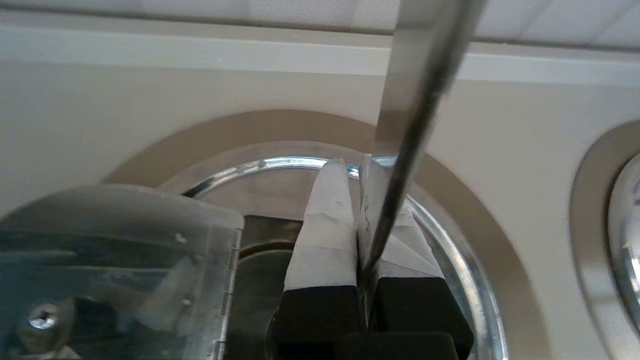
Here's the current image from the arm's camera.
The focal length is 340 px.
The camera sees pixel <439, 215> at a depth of 22 centimeters.
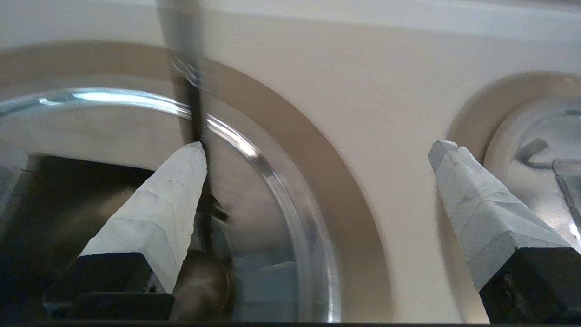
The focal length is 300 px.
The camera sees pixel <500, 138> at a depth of 22 centimeters.
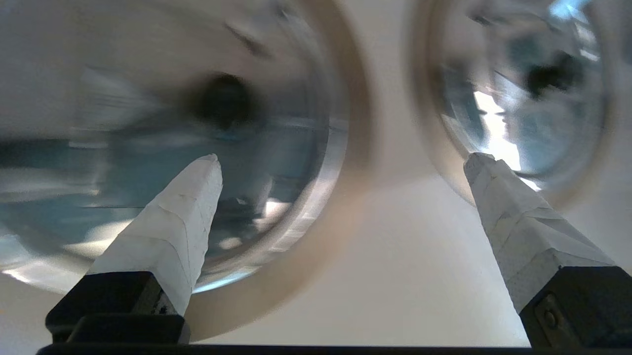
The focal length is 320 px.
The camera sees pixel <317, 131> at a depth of 26 centimeters.
